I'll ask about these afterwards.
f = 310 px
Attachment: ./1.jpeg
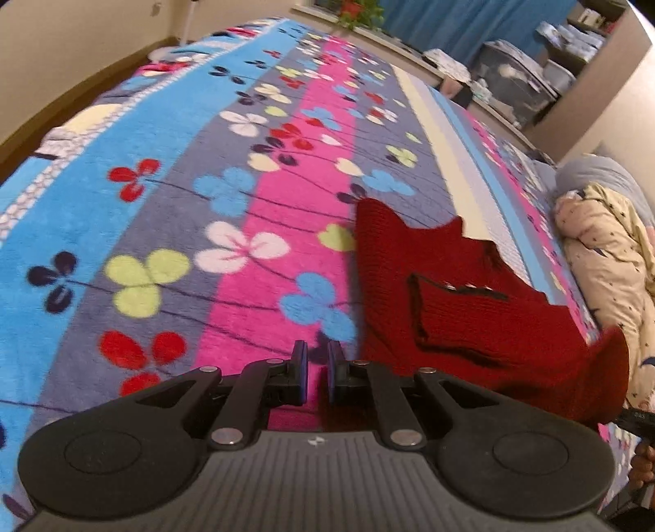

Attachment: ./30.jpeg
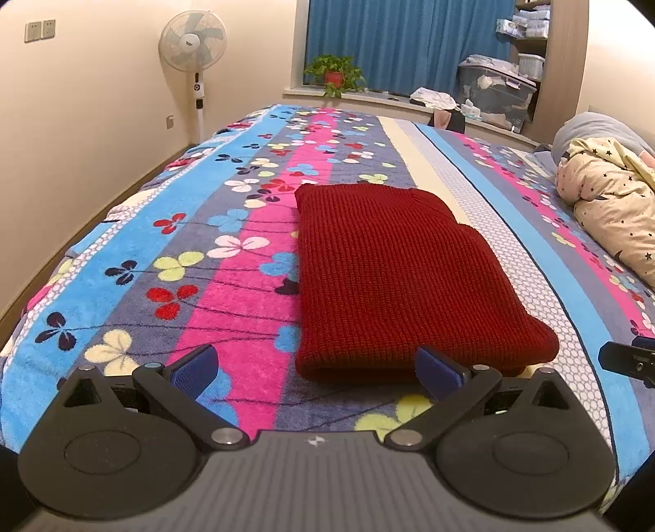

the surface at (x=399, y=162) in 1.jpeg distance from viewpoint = 20.3 inches.
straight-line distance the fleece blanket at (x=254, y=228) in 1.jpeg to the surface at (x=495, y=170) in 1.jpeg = 37.2 inches.
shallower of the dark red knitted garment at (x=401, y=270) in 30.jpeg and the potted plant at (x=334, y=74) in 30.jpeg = The dark red knitted garment.
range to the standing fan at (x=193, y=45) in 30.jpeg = 53.1 inches.
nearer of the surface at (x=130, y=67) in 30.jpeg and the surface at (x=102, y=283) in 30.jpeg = The surface at (x=102, y=283) in 30.jpeg.
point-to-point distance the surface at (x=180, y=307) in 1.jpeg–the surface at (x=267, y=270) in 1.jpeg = 3.3 inches.
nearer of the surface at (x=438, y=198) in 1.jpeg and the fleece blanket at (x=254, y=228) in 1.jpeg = The fleece blanket at (x=254, y=228) in 1.jpeg.
